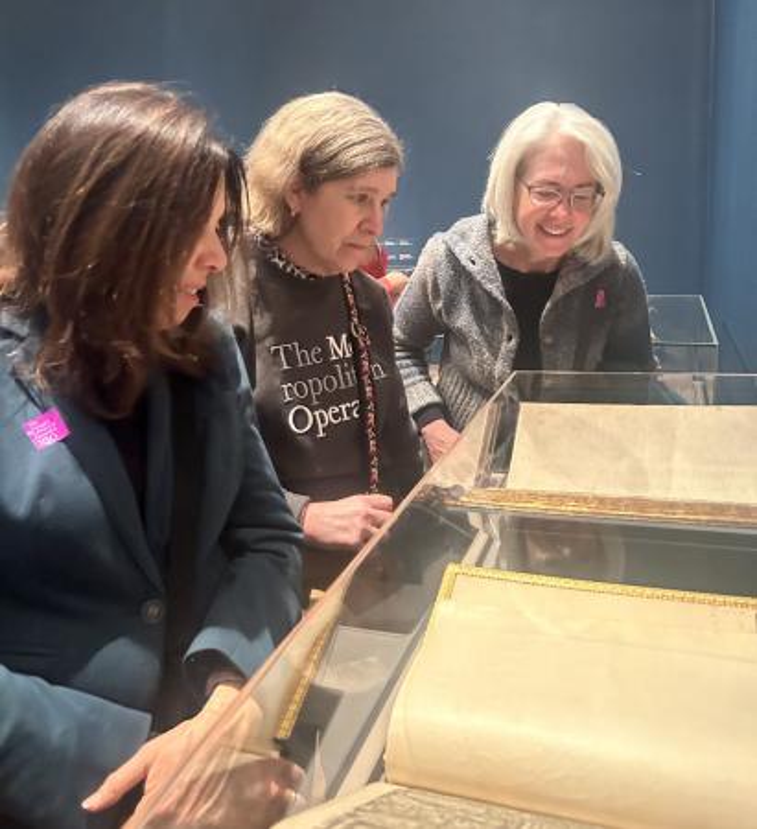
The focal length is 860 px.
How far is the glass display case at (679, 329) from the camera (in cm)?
242.1
